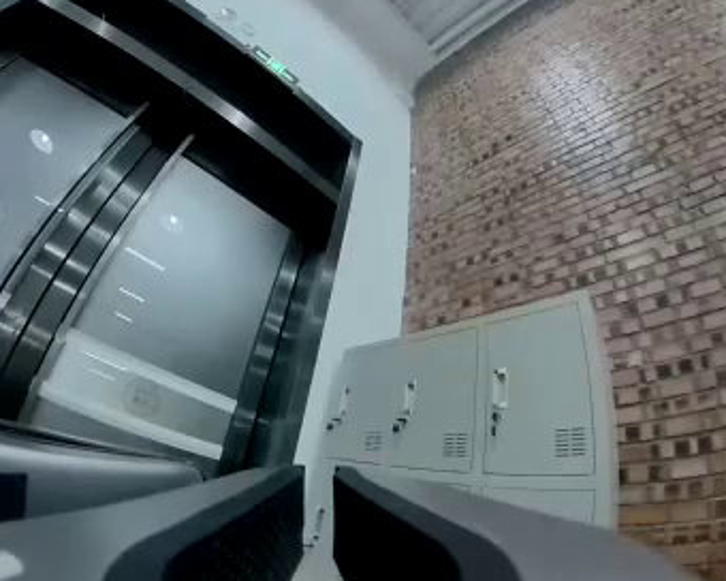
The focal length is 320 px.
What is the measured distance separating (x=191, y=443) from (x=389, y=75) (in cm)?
366.6

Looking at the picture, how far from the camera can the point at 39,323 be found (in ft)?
2.306

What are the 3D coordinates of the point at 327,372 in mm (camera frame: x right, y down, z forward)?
(-138, 329, 1256)

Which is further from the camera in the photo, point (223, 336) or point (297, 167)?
point (297, 167)

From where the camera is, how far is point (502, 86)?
219.9 centimetres

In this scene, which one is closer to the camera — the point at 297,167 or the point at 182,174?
the point at 182,174

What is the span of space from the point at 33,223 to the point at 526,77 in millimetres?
2912

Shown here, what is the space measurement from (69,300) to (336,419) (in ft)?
3.336

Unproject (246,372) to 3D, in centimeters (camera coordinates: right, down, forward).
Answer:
(-46.0, 32.7, 120.2)

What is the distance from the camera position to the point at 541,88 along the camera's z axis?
6.141 feet

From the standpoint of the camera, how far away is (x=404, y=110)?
2977 mm

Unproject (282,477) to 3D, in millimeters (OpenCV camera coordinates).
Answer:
(-25, 60, 92)

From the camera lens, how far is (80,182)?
883 millimetres

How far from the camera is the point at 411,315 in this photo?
5.657 ft

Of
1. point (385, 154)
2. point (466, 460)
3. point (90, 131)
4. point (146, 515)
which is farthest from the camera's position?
point (385, 154)

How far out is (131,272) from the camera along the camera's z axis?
99.0cm

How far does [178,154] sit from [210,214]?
0.299 metres

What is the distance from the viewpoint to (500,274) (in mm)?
1459

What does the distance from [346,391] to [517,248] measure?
1013 millimetres

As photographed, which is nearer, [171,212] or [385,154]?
[171,212]

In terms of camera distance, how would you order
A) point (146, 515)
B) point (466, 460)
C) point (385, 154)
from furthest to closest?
point (385, 154), point (466, 460), point (146, 515)

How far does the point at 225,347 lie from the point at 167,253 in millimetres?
436

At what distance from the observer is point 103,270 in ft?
2.993
